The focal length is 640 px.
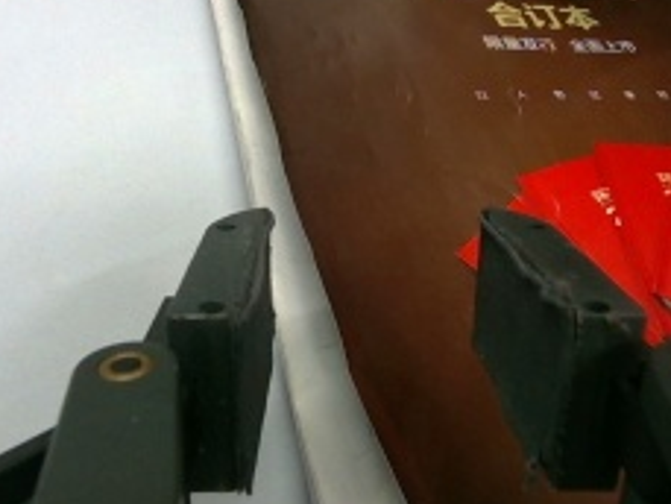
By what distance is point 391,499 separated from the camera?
0.373 feet

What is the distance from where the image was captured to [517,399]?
0.286ft

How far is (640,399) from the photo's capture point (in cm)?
7.0

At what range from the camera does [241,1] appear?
0.598 ft

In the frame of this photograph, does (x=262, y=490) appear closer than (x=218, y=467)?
No

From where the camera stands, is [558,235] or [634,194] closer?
[558,235]

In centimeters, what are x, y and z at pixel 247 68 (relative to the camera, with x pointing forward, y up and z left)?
(16.9, 5.0, 2.4)

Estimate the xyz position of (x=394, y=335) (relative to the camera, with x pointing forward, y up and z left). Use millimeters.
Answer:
(131, -17, -12)

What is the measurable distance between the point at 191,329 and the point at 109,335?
6.0 centimetres

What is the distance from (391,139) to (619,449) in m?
0.104

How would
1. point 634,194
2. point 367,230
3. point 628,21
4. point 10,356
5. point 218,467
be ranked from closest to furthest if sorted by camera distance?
point 218,467, point 10,356, point 367,230, point 634,194, point 628,21

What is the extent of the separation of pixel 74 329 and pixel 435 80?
0.117 metres

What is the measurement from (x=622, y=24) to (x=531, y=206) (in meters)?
0.102

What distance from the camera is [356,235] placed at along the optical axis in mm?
144

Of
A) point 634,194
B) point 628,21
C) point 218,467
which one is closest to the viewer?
point 218,467

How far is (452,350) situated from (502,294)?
4.3 centimetres

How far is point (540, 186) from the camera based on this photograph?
0.165 m

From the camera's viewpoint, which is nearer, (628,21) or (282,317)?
(282,317)

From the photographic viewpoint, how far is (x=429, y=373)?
12.8cm

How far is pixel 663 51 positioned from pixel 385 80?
106 mm

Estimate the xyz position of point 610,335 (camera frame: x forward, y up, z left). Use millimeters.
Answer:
(71, -9, -30)

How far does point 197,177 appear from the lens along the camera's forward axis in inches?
5.86

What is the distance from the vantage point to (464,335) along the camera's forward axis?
5.30 inches
